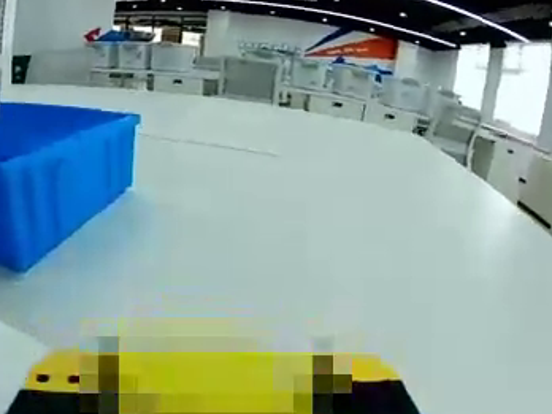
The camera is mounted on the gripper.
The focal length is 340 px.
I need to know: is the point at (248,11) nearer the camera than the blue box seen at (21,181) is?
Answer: no
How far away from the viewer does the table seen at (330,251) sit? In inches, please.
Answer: 10.4 in
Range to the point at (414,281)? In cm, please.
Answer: 24.1 cm
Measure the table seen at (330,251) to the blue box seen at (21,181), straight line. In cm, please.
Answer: 22.1 cm
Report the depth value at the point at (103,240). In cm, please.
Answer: 21.5 cm
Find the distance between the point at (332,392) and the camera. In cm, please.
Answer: 7.9 cm
